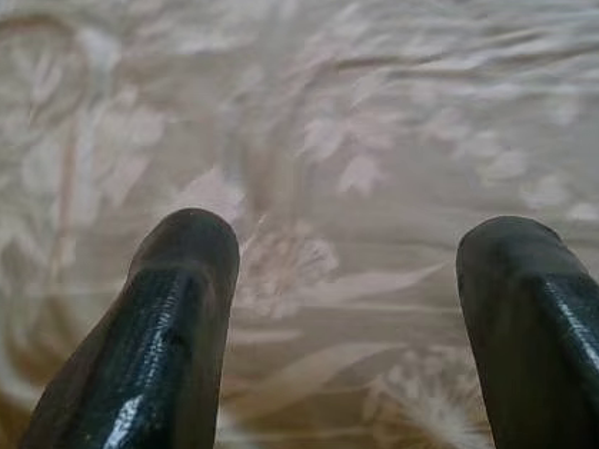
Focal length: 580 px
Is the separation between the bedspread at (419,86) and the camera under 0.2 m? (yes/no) no
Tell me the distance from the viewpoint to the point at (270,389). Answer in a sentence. Along the camera's viewing axis, the point at (270,389) is 0.321 m out.
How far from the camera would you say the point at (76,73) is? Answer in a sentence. The point at (76,73) is at a depth of 0.474 m.
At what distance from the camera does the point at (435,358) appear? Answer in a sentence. Measured from the camera, the point at (435,358) is 0.303 m away.
